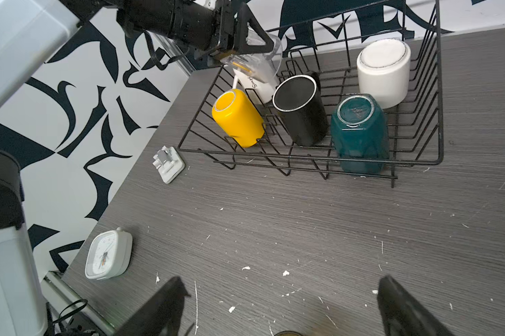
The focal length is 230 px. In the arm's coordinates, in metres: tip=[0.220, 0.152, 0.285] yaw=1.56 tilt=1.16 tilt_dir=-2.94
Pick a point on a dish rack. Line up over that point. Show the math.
Dish rack: at (415, 129)
Going straight down, the gripper lands at: (369, 322)
Error right in the image ~ 0.140 m
Error up in the image ~ 0.263 m
Image right, in the arm's axes = (cos(yaw), sin(yaw)) = (cos(1.56), sin(1.56)) = (0.011, 1.000)
Image up, in the arm's axes = (-sin(yaw), cos(yaw)) = (-1.000, 0.011)
Move = error right * image right + error up * image up = 0.140 * (0.011, 1.000) + 0.263 * (-1.000, 0.011) = (-0.261, 0.143) m
Goal = tip + move = (0.220, 0.152) + (-0.261, 0.143) = (-0.041, 0.295) m
Distance to move = sqrt((-0.261)**2 + 0.143**2) = 0.298 m
Lined up before moving (within 0.02 m)? 0.298 >= 0.02, so no
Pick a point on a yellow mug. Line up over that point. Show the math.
Yellow mug: at (234, 113)
Going straight down, the gripper lands at: (369, 322)
Error right in the image ~ -0.164 m
Error up in the image ~ 0.314 m
Image right, in the arm's axes = (cos(yaw), sin(yaw)) = (cos(1.56), sin(1.56)) = (0.011, 1.000)
Image up, in the arm's axes = (-sin(yaw), cos(yaw)) = (-1.000, 0.011)
Move = error right * image right + error up * image up = -0.164 * (0.011, 1.000) + 0.314 * (-1.000, 0.011) = (-0.316, -0.161) m
Goal = tip + move = (0.220, 0.152) + (-0.316, -0.161) = (-0.096, -0.009) m
Distance to move = sqrt((-0.316)**2 + (-0.161)**2) = 0.355 m
Lined up before moving (within 0.02 m)? 0.355 >= 0.02, so no
